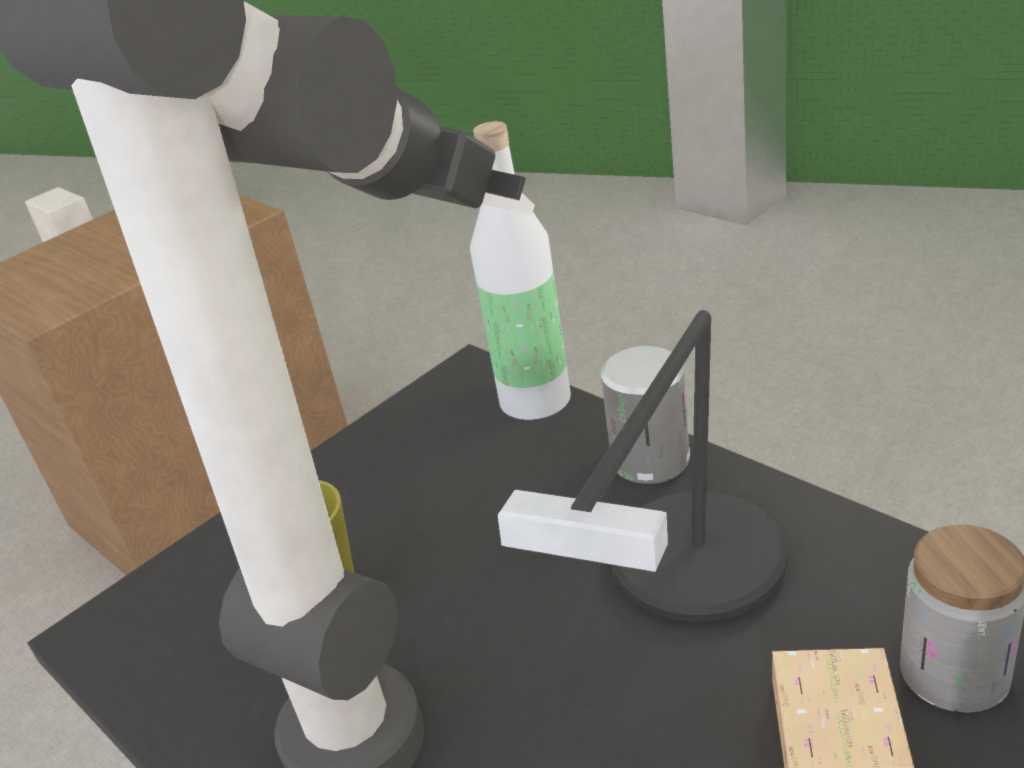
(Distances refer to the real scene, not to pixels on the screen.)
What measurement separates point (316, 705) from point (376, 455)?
0.39 m

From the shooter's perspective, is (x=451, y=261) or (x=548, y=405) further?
(x=451, y=261)

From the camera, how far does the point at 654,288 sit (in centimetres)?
283.9

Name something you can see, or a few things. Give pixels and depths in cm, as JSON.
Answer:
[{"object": "can", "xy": [665, 426], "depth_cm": 94.0}]

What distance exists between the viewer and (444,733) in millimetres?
786

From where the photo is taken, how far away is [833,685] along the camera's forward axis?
728 mm

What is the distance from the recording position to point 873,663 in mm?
738

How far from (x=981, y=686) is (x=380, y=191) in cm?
51.7

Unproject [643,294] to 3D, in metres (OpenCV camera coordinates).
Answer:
(0.351, -0.239, 2.822)

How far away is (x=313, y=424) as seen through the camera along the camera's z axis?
2309 millimetres

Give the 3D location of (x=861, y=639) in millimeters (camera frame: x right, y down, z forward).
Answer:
(265, 193, 800)

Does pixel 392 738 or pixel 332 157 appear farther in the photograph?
pixel 392 738

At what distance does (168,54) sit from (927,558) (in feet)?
1.81

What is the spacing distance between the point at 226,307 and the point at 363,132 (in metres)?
0.12

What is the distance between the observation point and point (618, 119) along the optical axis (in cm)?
334.3

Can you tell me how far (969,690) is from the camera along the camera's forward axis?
71.6 cm

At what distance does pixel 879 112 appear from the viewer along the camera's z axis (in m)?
3.01

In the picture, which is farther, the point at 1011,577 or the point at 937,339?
the point at 937,339
